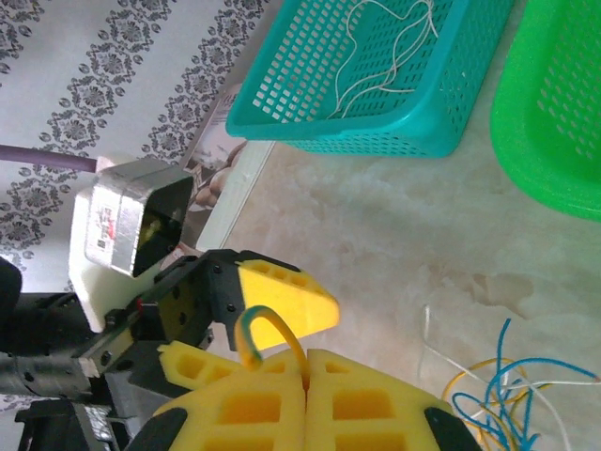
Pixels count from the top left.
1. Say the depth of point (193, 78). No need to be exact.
26 inches
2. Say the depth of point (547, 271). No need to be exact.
9 inches
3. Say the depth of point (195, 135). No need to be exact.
27 inches
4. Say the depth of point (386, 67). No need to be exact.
16 inches
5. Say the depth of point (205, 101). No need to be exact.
27 inches
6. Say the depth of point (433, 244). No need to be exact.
12 inches
